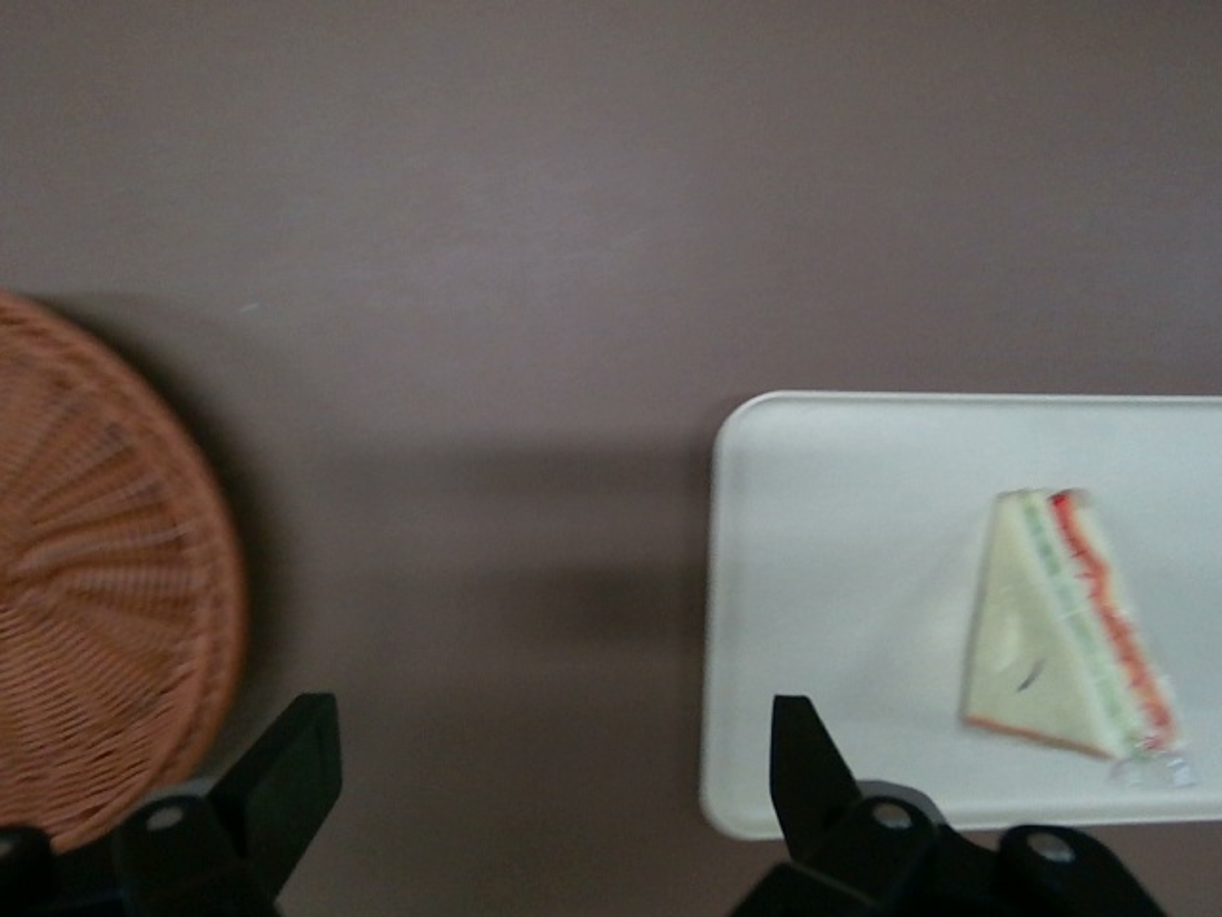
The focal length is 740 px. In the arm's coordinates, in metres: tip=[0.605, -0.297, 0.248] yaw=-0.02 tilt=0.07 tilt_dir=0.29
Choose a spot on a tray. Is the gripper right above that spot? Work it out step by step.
Tray: pixel (850, 495)
Spot straight below the gripper: (560, 501)
Error right in the picture ≈ 0.162 m
Error up in the picture ≈ -0.001 m
Picture right, in the arm's axes = (cos(yaw), sin(yaw)) = (cos(-0.02), sin(-0.02)) = (1.000, -0.020)
Picture up, in the arm's axes = (-sin(yaw), cos(yaw)) = (0.020, 1.000)
Move = error right * picture right + error up * picture up = 0.162 * (1.000, -0.020) + (-0.001) * (0.020, 1.000) = (0.162, -0.004) m
New position = tip + move = (0.605, -0.297) + (0.162, -0.004) = (0.767, -0.301) m
Distance to move = sqrt(0.162^2 + (-0.004)^2) = 0.162 m
Lined up (within 0.02 m)? 0.162 >= 0.02, so no
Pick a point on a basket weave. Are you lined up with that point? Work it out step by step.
Basket weave: pixel (121, 568)
Spot straight below the gripper: (560, 501)
Error right in the picture ≈ -0.226 m
Error up in the picture ≈ -0.028 m
Picture right, in the arm's axes = (cos(yaw), sin(yaw)) = (cos(-0.02), sin(-0.02)) = (1.000, -0.020)
Picture up, in the arm's axes = (-sin(yaw), cos(yaw)) = (0.020, 1.000)
Move = error right * picture right + error up * picture up = -0.226 * (1.000, -0.020) + (-0.028) * (0.020, 1.000) = (-0.227, -0.023) m
New position = tip + move = (0.605, -0.297) + (-0.227, -0.023) = (0.378, -0.320) m
Distance to move = sqrt((-0.227)^2 + (-0.023)^2) = 0.228 m
Lined up (within 0.02 m)? 0.228 >= 0.02, so no
